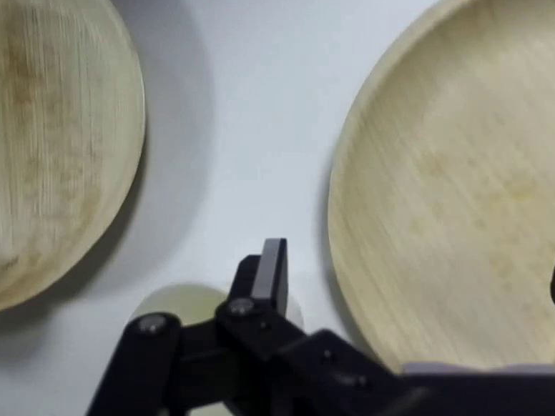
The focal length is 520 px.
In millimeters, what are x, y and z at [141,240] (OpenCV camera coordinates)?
(-88, 21, 354)

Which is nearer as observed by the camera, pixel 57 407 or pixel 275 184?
pixel 275 184

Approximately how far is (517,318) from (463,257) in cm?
4.3

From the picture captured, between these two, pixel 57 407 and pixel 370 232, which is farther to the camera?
pixel 57 407

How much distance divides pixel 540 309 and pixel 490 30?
150mm

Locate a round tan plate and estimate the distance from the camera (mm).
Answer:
(478, 155), 275 mm

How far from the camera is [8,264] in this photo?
1.275 feet

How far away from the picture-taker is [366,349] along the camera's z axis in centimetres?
30.3

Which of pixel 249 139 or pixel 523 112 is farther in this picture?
pixel 249 139

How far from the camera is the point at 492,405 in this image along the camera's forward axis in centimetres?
8.9

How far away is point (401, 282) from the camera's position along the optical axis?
287 mm

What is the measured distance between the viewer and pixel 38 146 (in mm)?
386

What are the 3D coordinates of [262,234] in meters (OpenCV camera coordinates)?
(-0.008, 0.016, 0.325)

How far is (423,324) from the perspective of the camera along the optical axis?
283 mm

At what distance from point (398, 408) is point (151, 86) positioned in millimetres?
310

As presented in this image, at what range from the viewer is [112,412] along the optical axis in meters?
0.09

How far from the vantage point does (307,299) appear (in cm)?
31.4
